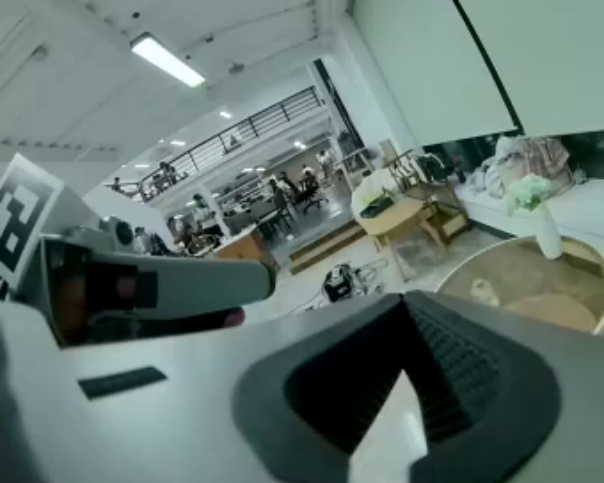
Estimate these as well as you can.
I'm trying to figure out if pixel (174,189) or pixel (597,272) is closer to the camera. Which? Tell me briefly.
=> Pixel (597,272) is in front.
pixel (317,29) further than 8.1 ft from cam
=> yes
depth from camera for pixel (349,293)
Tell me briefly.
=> It's 7.9 ft away.
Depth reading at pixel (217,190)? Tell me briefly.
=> The depth is 18.9 ft.
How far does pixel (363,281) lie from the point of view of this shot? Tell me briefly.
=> Its depth is about 8.0 ft.
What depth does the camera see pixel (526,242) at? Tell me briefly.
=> Maybe 2.7 ft.
